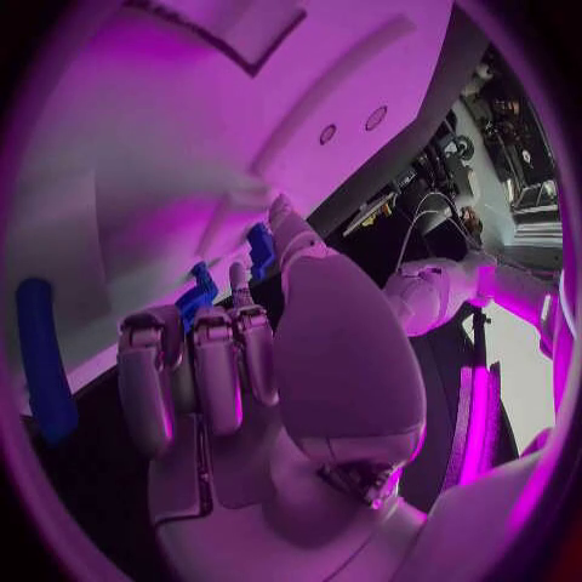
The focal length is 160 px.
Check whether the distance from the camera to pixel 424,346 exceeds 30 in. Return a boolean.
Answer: true
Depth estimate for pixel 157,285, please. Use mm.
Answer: 105
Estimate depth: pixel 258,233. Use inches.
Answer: 5.1
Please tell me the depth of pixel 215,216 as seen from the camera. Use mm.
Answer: 97
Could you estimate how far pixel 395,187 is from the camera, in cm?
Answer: 96.3
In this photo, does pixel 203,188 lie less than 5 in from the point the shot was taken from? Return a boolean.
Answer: true
